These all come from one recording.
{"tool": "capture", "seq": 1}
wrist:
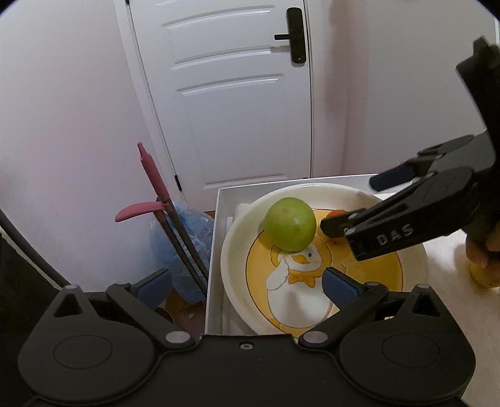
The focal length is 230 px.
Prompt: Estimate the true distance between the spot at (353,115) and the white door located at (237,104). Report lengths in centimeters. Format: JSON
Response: {"value_cm": 56.3}

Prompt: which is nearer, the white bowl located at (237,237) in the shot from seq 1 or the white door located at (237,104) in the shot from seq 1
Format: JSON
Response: {"value": "white bowl"}

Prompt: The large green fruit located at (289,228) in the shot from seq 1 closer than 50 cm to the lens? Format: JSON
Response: {"value": true}

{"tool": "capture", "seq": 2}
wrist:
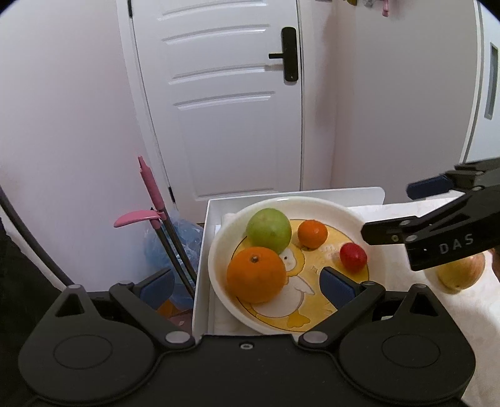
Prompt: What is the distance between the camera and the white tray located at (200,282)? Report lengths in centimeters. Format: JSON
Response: {"value_cm": 21.4}

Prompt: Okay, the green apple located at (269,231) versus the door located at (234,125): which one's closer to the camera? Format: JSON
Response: {"value": "green apple"}

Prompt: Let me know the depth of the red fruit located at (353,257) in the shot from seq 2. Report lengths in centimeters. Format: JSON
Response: {"value_cm": 23.3}

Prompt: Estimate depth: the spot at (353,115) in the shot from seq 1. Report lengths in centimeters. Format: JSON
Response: {"value_cm": 96.9}

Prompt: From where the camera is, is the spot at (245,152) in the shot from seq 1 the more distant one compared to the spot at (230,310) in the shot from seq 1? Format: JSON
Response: {"value": true}

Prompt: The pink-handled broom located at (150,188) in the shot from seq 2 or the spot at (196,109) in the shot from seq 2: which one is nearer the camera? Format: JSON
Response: {"value": "pink-handled broom located at (150,188) in the shot from seq 2"}

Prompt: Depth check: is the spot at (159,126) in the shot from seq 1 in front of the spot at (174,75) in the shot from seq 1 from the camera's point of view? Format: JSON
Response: {"value": false}

